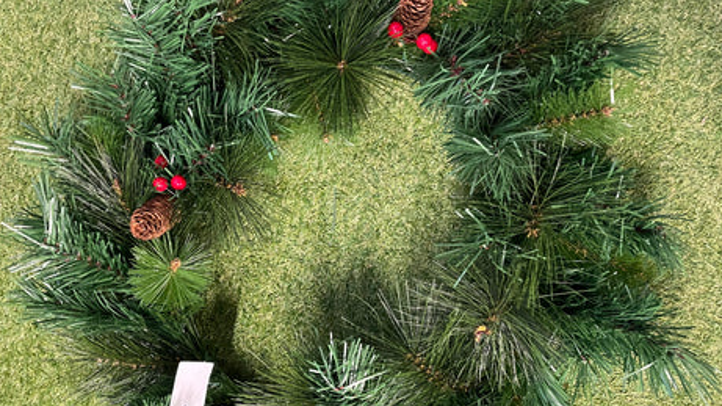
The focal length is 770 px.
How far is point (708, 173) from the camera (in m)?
0.683
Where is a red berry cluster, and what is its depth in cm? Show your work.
Location: (418, 41)
Edge pixels: (389, 27), (436, 47)
Span in the image = sqrt((436 - 389)**2 + (47 - 27)**2) = 51 px
True span ~ 4.2 cm
Distance = focal length * true span / span in the image = 770 * 4.2 / 51 = 63.4 cm
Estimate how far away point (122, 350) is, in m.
0.661
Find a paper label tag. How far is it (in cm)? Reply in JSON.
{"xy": [190, 389], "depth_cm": 65.7}
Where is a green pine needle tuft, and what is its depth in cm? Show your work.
Location: (169, 275)
Edge pixels: (130, 275), (210, 275)
Span in the image = 210 - 130 = 80 px
True span ~ 6.5 cm
Distance = focal length * true span / span in the image = 770 * 6.5 / 80 = 62.6 cm
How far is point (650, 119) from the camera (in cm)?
68.8
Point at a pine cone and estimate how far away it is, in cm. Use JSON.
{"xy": [414, 11], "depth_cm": 62.4}
